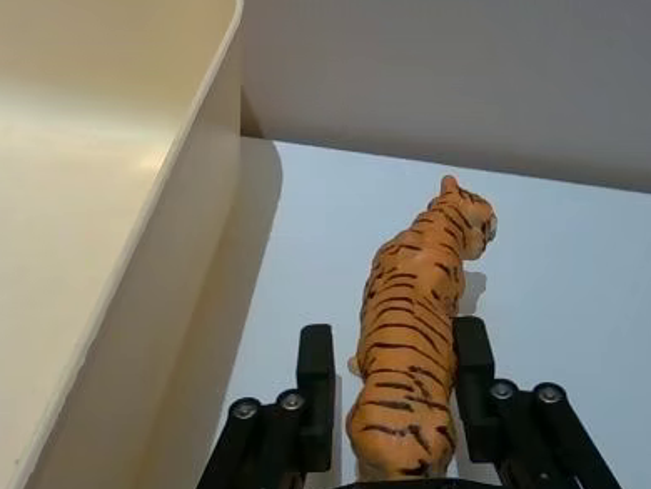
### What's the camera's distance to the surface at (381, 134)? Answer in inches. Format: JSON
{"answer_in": 11.0}

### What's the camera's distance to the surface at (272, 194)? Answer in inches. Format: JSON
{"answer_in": 10.0}

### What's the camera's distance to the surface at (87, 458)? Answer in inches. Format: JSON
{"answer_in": 5.3}

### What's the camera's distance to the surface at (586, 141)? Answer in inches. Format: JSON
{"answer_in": 10.3}

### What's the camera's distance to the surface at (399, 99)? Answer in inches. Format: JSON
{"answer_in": 10.4}

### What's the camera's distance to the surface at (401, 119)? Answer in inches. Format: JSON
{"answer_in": 10.7}

